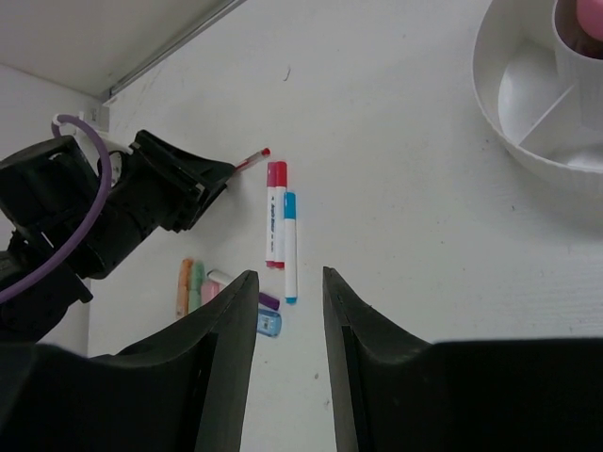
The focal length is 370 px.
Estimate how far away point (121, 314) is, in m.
0.63
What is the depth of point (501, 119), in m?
0.30
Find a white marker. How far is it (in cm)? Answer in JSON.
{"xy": [289, 197], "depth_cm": 41.8}
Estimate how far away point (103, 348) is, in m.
0.66
